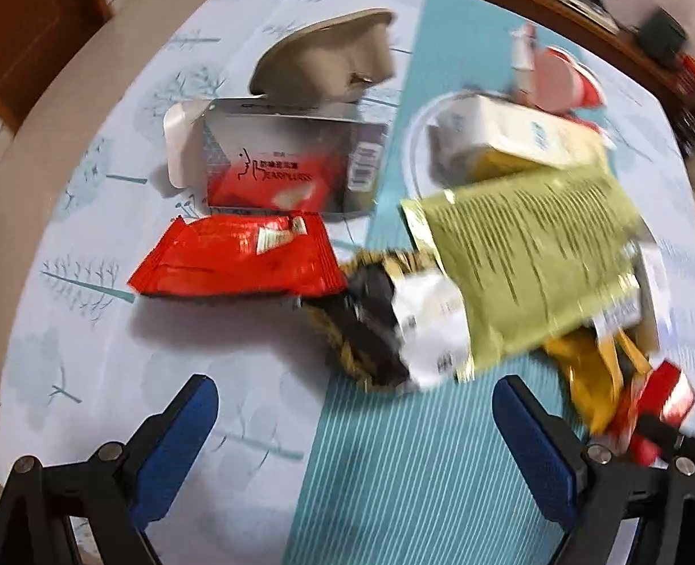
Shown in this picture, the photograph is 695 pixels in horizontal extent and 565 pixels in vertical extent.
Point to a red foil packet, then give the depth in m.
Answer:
(238, 264), 0.170 m

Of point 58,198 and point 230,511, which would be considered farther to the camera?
point 58,198

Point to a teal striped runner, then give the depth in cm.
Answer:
(409, 512), 16.6 cm

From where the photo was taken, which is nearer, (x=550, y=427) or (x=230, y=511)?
(x=550, y=427)

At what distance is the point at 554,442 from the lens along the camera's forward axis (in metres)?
0.070

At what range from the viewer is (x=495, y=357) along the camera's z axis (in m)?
0.184

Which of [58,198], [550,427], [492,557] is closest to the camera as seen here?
[550,427]

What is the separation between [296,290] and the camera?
153mm

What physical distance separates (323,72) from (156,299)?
0.163m

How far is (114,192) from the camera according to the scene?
0.207 metres

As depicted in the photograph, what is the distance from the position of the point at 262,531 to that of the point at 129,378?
0.386 ft

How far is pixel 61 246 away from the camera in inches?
7.58

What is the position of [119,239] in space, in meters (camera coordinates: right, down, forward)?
(-0.152, -0.028, 0.198)

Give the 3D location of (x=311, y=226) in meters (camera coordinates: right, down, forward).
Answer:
(-0.020, -0.031, 0.190)

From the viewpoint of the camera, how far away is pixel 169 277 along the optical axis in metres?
0.159

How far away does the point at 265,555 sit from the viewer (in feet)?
0.498

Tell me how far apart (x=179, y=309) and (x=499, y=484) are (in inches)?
8.66

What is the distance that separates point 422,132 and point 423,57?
0.331ft

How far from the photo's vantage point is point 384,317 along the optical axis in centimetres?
15.1

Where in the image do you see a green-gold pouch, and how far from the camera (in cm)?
[530,255], 18.0 cm

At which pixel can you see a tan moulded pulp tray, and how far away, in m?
(324,56), 0.165 m
